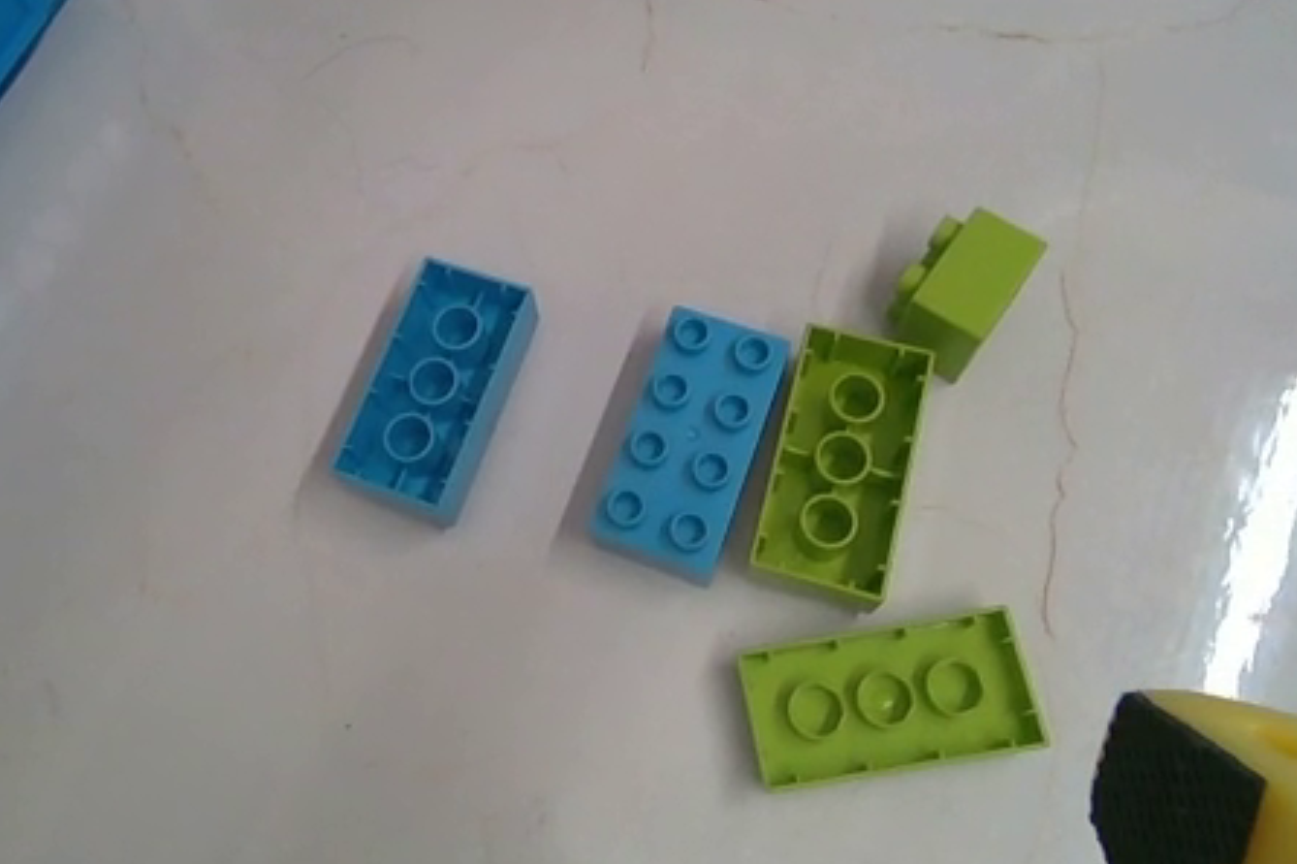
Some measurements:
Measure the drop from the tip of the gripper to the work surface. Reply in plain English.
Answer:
The tool tip's height over the work surface is 19.5 centimetres.
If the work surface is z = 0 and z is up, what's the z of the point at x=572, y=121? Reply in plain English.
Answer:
Relative to the work surface, the height of the point at x=572, y=121 is 0.0 centimetres.
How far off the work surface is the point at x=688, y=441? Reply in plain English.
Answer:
Measured up from the work surface, the point at x=688, y=441 is at 1.9 centimetres.
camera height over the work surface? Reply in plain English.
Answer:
The lens's height over the work surface is 29.4 centimetres.
